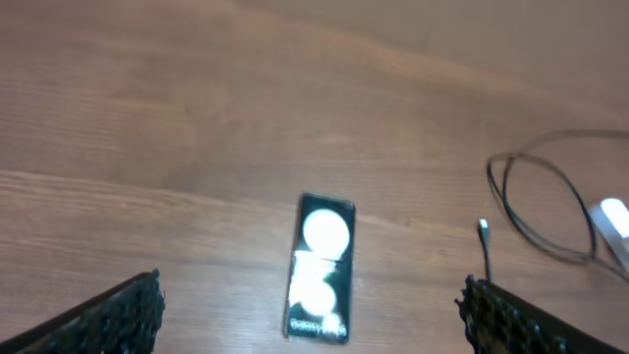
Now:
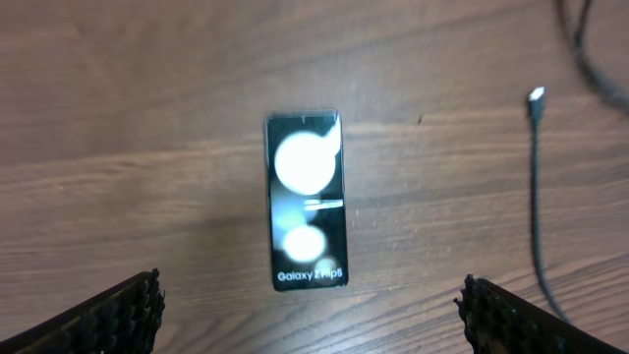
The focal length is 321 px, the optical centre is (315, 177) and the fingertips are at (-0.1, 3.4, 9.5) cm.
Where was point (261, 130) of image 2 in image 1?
[296, 202]
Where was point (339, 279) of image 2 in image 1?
[343, 338]
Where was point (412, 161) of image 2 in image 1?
[402, 252]
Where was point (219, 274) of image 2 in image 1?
[237, 311]
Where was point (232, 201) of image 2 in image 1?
[263, 249]
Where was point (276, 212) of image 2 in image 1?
[297, 266]
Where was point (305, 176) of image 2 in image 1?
[325, 243]
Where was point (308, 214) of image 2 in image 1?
[324, 273]
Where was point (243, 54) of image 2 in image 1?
[292, 151]
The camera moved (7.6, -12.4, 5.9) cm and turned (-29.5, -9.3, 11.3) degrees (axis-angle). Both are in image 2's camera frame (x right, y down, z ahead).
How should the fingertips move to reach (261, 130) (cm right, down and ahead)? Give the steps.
Match in image 1: (296, 202)
Lens distortion: small
Without the rotation = (296, 202) rotated by (29.5, 9.3, -11.3) degrees = (338, 26)
Shift in y = 26 - 130 = -104 px
Pixels from centre = 26 - 177 = -151 px
Depth = (focal length * move down - pixels from centre * move ahead) / shift = (321 * (-12.4) - (-151) * 5.9) / (-104) = (-3980.4 - (-890.9)) / (-104) = -3089.5 / (-104) = 29.7 cm
Right of the camera = (x - centre x) * depth / focal length = (261 - 315) * 29.7 / 321 = -5.0 cm
Down from the camera = (y - centre y) * depth / focal length = (130 - 177) * 29.7 / 321 = -4.3 cm
Offset = (right, down, depth) - fingertips = (-5.0, -4.3, 29.7) - (-0.1, 3.4, 9.5) = (-4.9, -7.7, 20.2) cm
Between the fingers? no
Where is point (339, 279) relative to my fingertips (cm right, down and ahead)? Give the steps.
Match in image 1: (343, 338)
Lens distortion: small
Without the rotation = (343, 338) rotated by (29.5, 9.3, -11.3) degrees = (405, 151)
Shift in y = 151 - 279 = -128 px
Pixels from centre = 151 - 177 = -26 px
Depth = (focal length * move down - pixels from centre * move ahead) / shift = (321 * (-12.4) - (-26) * 5.9) / (-128) = (-3980.4 - (-153.4)) / (-128) = -3827 / (-128) = 29.9 cm
Right of the camera = (x - centre x) * depth / focal length = (339 - 315) * 29.9 / 321 = 2.2 cm
Down from the camera = (y - centre y) * depth / focal length = (279 - 177) * 29.9 / 321 = 9.5 cm
Offset = (right, down, depth) - fingertips = (2.2, 9.5, 29.9) - (-0.1, 3.4, 9.5) = (2.3, 6.1, 20.4) cm
Between the fingers? no
